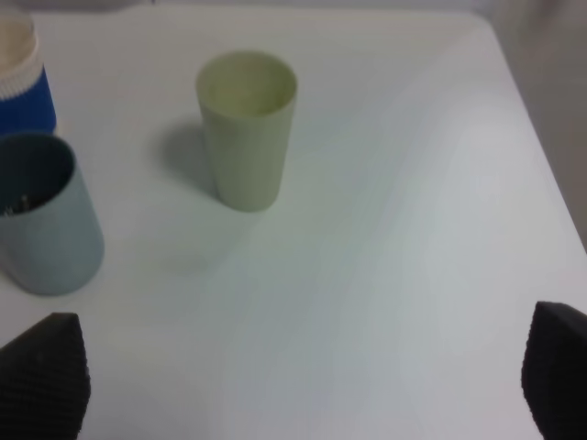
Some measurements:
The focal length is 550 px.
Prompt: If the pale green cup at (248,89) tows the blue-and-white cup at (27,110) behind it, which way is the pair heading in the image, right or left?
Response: right

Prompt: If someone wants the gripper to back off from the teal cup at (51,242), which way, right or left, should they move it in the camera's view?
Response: right

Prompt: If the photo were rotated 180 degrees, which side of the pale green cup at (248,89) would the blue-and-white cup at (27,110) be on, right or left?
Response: right

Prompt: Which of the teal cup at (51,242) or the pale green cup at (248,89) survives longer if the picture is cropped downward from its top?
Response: the teal cup

